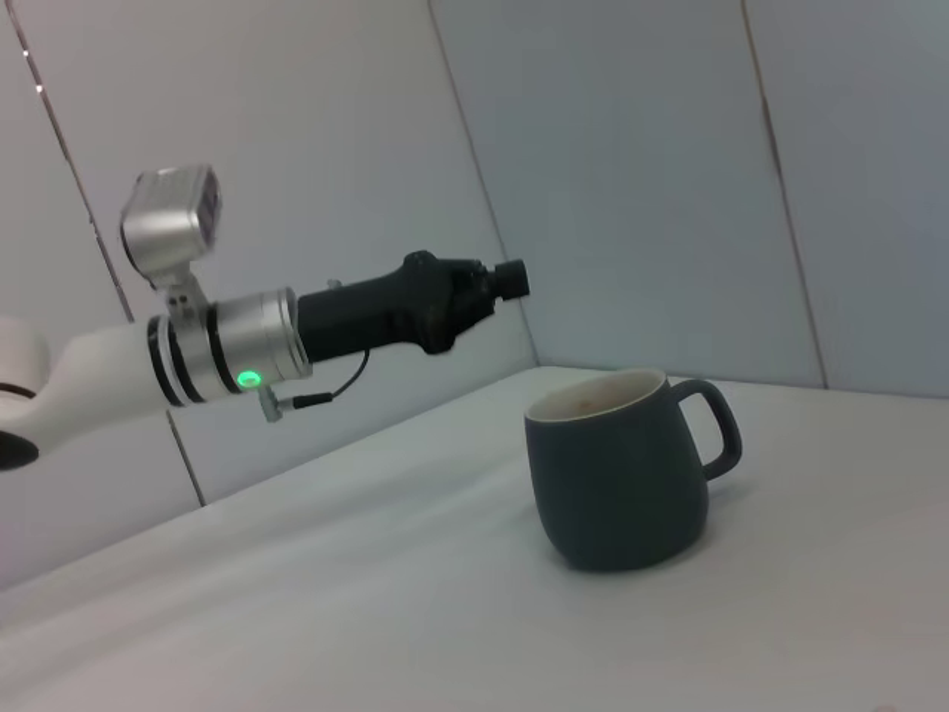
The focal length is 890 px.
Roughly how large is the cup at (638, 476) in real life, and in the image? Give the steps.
Actual size ≈ 11.5 cm
Opposite edges: (621, 370), (653, 564)
Size in pixels = √((653 − 621)² + (564 − 370)²) = 197 px
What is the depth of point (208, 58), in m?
0.810
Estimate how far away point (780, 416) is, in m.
0.622
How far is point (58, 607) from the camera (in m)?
0.667
